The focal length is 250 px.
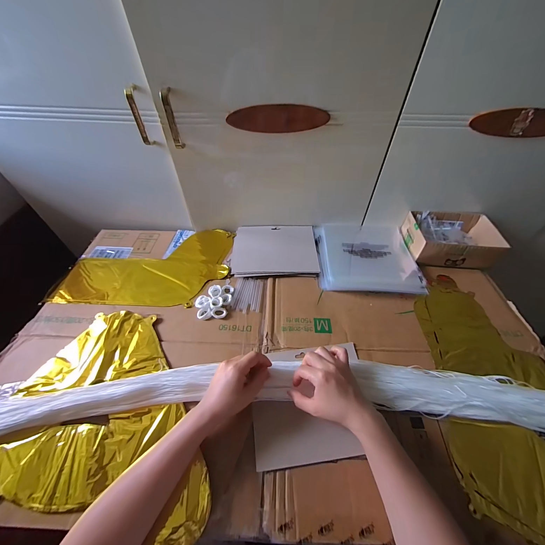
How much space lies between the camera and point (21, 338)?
47.6 cm

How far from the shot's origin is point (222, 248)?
65.1 cm

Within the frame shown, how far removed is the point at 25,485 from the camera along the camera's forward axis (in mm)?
340

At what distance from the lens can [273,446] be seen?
376 millimetres

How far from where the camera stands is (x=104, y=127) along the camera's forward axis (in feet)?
2.980

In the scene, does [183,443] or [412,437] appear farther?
[412,437]

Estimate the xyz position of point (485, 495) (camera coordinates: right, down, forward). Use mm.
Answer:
(295, 309, 343)

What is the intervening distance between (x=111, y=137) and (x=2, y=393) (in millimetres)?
906

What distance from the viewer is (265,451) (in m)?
0.370

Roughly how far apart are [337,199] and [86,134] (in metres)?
0.895

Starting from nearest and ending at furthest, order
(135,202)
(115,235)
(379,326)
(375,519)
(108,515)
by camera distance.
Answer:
1. (108,515)
2. (375,519)
3. (379,326)
4. (115,235)
5. (135,202)

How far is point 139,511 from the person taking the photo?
0.294 m

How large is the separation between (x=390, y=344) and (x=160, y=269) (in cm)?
51.3

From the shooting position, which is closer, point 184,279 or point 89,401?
point 89,401

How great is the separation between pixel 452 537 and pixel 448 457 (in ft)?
0.344

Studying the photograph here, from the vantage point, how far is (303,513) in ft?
1.083

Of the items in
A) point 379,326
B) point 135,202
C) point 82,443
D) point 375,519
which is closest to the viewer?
point 375,519

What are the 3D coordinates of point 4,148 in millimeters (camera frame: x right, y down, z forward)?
(-702, -324, 650)

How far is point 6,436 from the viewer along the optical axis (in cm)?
37.1

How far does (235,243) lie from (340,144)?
37.8cm

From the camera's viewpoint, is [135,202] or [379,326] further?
[135,202]

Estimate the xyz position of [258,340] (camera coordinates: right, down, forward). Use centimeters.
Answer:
(-2.6, 12.9, 47.2)

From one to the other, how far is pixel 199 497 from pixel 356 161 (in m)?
0.747
